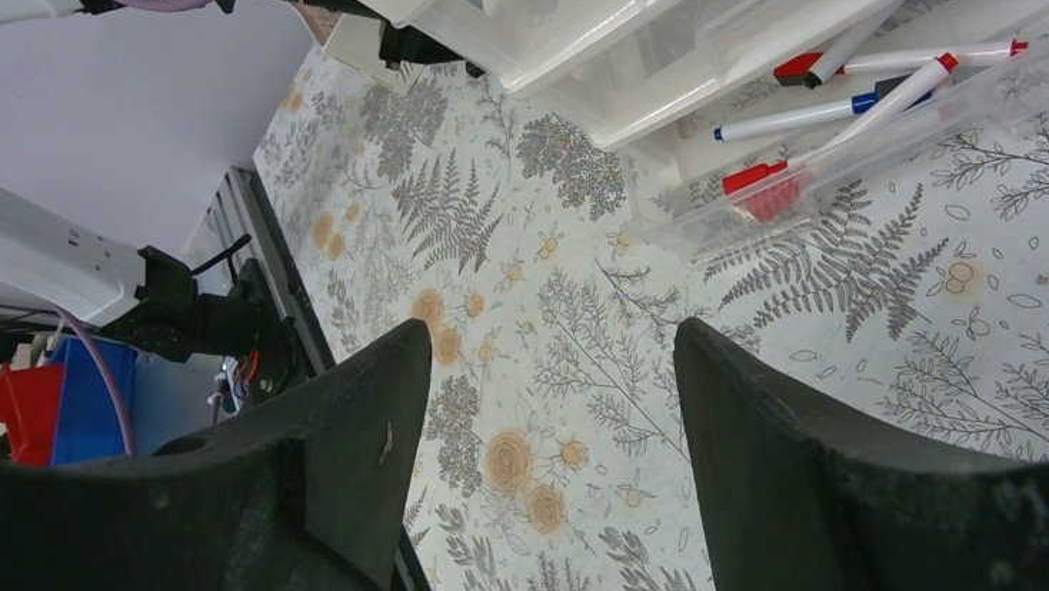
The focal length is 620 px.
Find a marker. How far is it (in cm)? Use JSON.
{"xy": [815, 115], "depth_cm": 30.8}
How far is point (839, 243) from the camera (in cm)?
29.8
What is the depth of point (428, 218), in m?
0.525
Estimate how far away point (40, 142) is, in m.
0.734
